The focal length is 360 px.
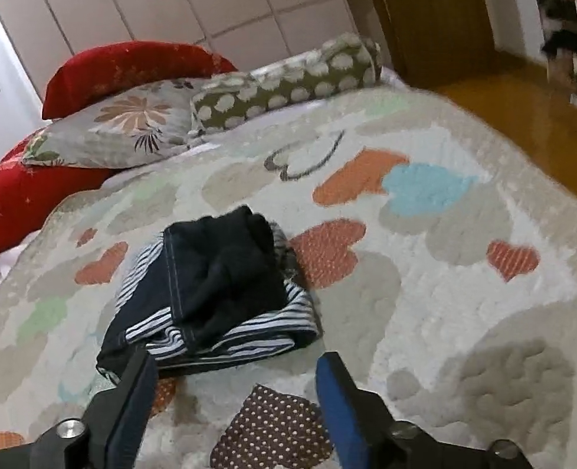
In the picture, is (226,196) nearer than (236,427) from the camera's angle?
No

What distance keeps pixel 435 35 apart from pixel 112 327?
2968 mm

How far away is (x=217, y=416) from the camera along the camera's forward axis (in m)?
0.214

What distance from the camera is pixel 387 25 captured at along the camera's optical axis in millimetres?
2351

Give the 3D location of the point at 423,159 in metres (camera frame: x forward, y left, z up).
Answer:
(0.378, -0.151, 0.083)

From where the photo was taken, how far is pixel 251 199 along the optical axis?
448 millimetres

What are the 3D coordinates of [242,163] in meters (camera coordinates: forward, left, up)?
(0.543, 0.068, 0.109)

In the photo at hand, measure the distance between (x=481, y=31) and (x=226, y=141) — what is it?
280.5 centimetres

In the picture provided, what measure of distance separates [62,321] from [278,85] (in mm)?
596

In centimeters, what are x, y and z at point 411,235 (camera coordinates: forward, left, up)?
(29.7, -10.5, 0.0)

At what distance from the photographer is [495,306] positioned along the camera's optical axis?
0.702ft

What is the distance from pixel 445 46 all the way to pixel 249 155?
2.650 metres

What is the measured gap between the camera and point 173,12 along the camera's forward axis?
1825 millimetres

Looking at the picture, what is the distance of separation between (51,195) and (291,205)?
0.642 m

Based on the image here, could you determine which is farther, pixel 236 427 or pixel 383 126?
pixel 383 126

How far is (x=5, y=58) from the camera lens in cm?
173.3

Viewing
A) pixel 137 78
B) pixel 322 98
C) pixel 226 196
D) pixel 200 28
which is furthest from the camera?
pixel 200 28

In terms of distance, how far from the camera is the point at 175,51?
91.6 cm

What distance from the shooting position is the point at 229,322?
0.238 metres

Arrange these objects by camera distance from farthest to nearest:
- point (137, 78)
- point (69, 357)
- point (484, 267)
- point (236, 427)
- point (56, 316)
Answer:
1. point (137, 78)
2. point (56, 316)
3. point (69, 357)
4. point (484, 267)
5. point (236, 427)

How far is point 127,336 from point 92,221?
42.1cm

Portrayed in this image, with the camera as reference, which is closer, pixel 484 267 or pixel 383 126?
pixel 484 267

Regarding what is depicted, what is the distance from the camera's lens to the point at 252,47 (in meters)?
1.984
